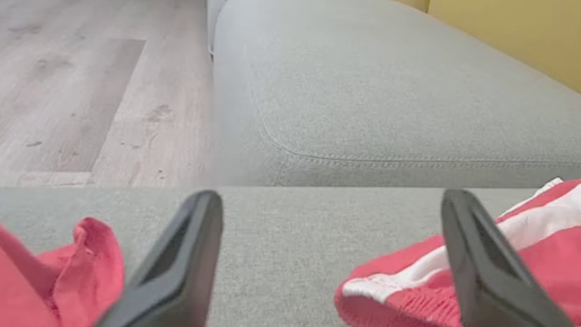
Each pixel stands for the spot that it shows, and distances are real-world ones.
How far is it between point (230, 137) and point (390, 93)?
0.22 m

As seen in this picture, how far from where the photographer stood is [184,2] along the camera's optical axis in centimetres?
309.6

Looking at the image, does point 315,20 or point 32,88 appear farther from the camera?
point 32,88

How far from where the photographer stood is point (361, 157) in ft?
1.93

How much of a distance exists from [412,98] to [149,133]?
89.8 cm

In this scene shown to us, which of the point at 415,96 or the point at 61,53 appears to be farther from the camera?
the point at 61,53

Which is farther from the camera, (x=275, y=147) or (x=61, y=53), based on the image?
(x=61, y=53)

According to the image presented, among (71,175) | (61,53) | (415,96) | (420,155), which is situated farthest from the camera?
(61,53)

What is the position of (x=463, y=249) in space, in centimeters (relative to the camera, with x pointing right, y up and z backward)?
(2.9, -1.4, -8.9)

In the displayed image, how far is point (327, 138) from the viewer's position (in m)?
0.60

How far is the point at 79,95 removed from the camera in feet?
5.41

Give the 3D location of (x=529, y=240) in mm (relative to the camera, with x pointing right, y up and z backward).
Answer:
(144, -47, -322)

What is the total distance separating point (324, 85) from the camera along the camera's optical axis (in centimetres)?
71.9

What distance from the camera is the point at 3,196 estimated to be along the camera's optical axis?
378 millimetres

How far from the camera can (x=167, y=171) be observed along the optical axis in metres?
1.25

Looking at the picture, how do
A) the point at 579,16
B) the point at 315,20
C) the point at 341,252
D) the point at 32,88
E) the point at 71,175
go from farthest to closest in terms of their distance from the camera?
the point at 32,88, the point at 71,175, the point at 315,20, the point at 579,16, the point at 341,252

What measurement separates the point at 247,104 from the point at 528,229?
0.47 metres

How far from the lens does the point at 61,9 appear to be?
8.857ft

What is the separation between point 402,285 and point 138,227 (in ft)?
0.61

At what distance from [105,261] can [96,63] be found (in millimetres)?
1772

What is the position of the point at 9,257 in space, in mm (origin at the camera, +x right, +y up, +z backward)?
(-118, -40, -240)

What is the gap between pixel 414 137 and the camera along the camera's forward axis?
24.25 inches
